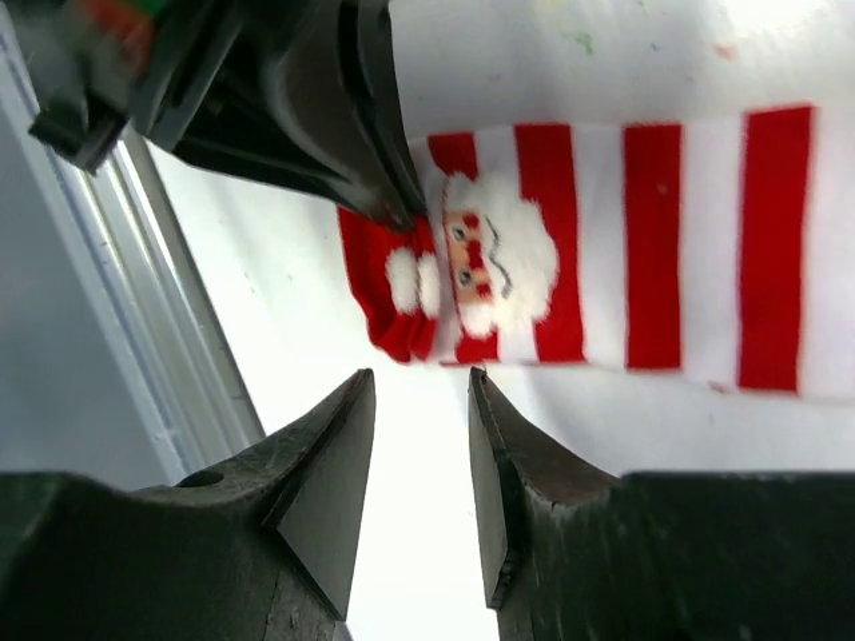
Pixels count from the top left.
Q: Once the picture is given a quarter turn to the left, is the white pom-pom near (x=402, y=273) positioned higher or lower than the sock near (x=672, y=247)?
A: Lower.
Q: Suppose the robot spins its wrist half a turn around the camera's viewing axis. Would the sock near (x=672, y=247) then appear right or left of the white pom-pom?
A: Left.
